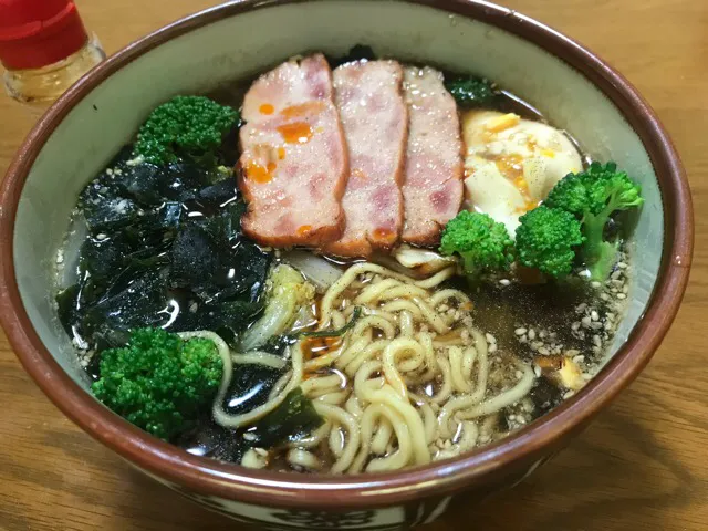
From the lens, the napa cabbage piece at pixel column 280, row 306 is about 0.279 meters away.
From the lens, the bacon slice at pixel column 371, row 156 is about 0.309 meters away.
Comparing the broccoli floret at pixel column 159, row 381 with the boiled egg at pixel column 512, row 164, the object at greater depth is the boiled egg.
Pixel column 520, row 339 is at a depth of 0.278 meters.
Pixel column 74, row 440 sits 0.276 meters from the camera.
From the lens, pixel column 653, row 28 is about 0.375 meters away.
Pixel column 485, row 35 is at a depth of 0.317 meters.
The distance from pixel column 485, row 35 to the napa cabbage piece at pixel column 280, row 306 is 0.111 meters.
